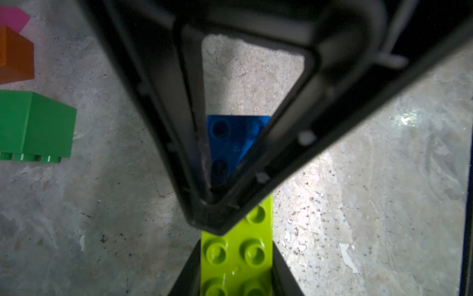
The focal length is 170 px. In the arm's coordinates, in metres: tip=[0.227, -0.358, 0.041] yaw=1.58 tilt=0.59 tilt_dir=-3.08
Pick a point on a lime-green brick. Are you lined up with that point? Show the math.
Lime-green brick: pixel (237, 262)
Going straight down, the gripper lands at: (233, 245)
Gap right in the picture: about 0.003 m
Gap up in the picture: about 0.003 m
Picture right, in the arm's axes = (cos(yaw), sin(yaw)) = (cos(1.58), sin(1.58)) = (-0.009, 1.000)
Picture up, in the arm's axes = (-sin(yaw), cos(yaw)) = (-1.000, -0.009)
Move = gap right * picture right + gap up * picture up = 0.003 * (-0.009, 1.000) + 0.003 * (-1.000, -0.009) = (-0.003, 0.003) m
Goal = tip + move = (0.227, -0.358) + (-0.003, 0.003) = (0.224, -0.355) m
Length of the move = sqrt((-0.003)^2 + 0.003^2) = 0.004 m
Lined up (within 0.02 m)? 0.004 < 0.02, so yes
